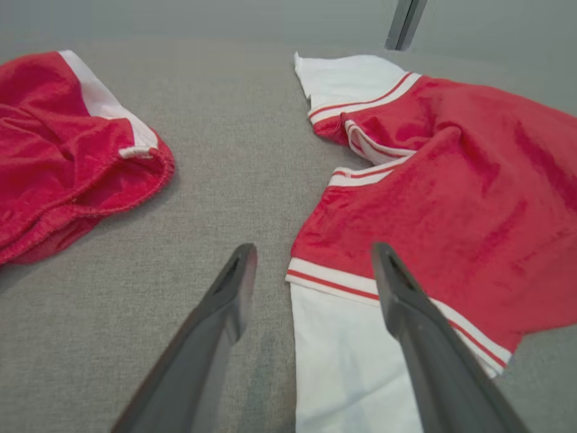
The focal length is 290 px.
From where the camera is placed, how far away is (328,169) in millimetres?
258

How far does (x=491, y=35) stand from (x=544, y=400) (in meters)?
0.807

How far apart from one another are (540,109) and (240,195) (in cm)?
32.1

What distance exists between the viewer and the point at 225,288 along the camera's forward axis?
3.33 inches

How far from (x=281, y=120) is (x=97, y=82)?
0.153 meters

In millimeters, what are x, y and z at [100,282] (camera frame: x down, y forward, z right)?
(43, 202, -121)

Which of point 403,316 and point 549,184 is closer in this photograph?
point 403,316

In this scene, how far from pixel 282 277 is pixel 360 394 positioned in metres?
0.088

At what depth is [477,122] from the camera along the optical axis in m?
0.257

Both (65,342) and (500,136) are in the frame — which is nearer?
(65,342)

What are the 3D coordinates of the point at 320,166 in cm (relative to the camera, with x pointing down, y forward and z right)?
(-4.4, 25.9, 2.8)

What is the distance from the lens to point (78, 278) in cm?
20.3

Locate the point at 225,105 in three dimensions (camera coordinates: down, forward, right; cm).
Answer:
(-10.9, 30.2, -6.1)

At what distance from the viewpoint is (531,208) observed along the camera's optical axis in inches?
8.64

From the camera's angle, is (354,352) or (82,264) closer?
(354,352)

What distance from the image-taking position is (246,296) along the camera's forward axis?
0.089m

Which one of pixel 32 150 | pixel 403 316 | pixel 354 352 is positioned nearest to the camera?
pixel 403 316

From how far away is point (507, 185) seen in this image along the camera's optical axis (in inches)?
8.69

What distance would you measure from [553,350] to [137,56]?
1.602ft

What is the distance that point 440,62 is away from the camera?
0.402 metres

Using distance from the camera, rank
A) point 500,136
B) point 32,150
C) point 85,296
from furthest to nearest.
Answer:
point 500,136, point 32,150, point 85,296

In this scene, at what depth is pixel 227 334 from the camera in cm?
7.8

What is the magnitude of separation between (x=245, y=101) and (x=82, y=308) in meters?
0.224
